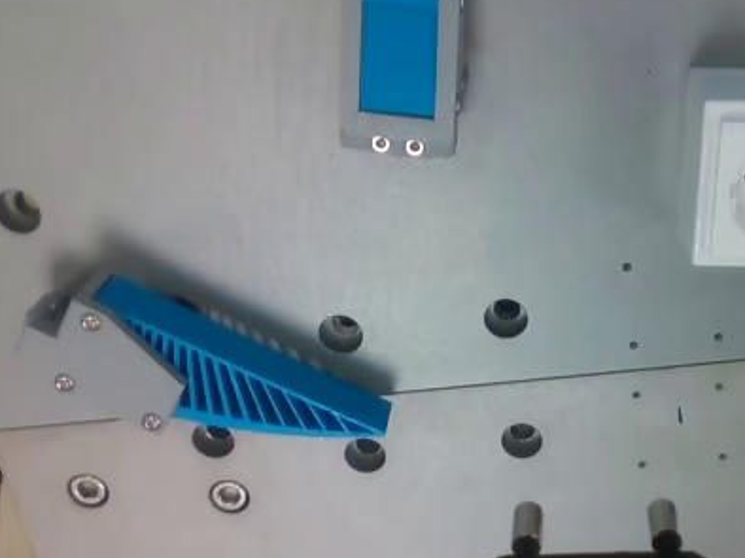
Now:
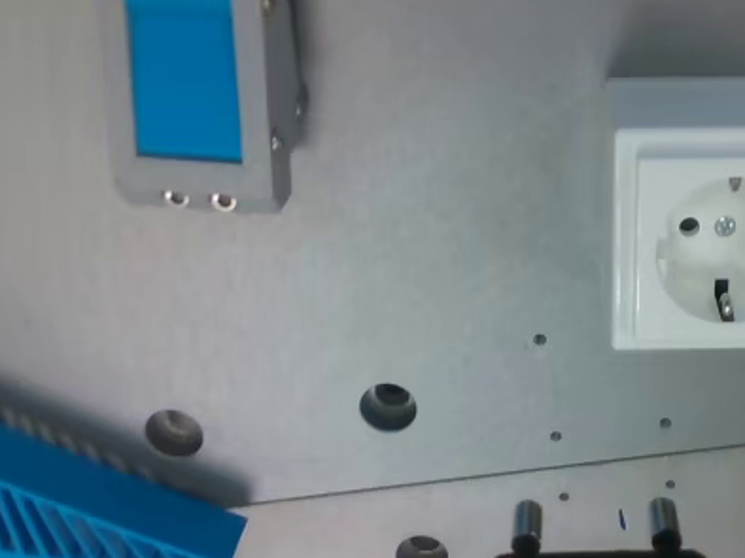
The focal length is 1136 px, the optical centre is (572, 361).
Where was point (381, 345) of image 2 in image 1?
[505, 267]
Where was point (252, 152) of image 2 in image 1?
[442, 111]
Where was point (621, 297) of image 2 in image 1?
[701, 225]
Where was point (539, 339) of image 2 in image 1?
[626, 266]
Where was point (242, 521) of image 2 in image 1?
[389, 404]
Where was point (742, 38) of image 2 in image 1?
out of view
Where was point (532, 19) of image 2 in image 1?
[639, 21]
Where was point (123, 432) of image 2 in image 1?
[301, 331]
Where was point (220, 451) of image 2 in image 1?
[374, 349]
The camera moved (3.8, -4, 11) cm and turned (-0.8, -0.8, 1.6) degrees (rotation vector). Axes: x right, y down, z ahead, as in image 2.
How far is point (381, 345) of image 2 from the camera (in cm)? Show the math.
Match in image 1: (505, 267)
Lens distortion: small
Corrected for the turn = (505, 267) rotated by (0.8, 0.8, -1.6) degrees = (518, 253)
Shift in x = 518 - 381 = 137 px
Pixels from centre = 518 - 572 = -54 px
Depth = (focal length × move right - pixels from centre × move ahead) / shift = (1136 × 3.8 - (-54) × 11) / 137 = (4316.8 - (-594)) / 137 = 4910.8 / 137 = 35.8 cm
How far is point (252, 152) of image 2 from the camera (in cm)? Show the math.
Match in image 1: (442, 111)
Lens distortion: small
Corrected for the turn = (442, 111) rotated by (0.8, 0.8, -1.6) degrees = (451, 98)
Shift in x = 451 - 252 = 199 px
Pixels from centre = 451 - 572 = -121 px
Depth = (focal length × move right - pixels from centre × move ahead) / shift = (1136 × 3.8 - (-121) × 11) / 199 = (4316.8 - (-1331)) / 199 = 5647.8 / 199 = 28.4 cm
